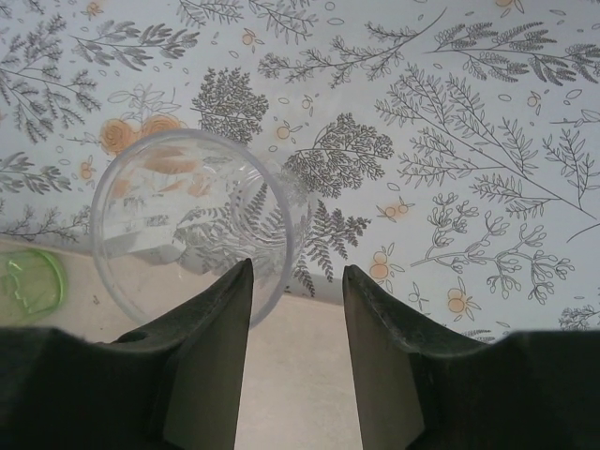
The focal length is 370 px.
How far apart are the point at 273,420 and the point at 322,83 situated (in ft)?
0.853

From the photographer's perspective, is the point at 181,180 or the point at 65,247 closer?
the point at 181,180

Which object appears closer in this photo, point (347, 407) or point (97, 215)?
point (347, 407)

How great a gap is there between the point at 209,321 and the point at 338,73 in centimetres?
21.7

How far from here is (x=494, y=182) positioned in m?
0.243

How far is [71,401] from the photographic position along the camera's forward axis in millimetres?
38

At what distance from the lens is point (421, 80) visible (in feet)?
0.807

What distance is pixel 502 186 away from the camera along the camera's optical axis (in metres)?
0.243

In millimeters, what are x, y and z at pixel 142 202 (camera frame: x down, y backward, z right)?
(-16, -294, -128)

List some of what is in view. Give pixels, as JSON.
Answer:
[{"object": "clear glass", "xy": [178, 225]}]

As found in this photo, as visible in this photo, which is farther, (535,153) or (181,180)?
(181,180)

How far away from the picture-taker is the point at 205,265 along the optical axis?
291mm

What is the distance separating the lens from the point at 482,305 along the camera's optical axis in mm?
253

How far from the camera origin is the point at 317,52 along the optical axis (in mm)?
257

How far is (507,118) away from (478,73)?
35 millimetres

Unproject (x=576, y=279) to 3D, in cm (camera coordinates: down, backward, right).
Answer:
(3.7, -24.0, 18.0)

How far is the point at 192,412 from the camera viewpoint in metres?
0.070

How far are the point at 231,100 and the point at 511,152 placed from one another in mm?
198
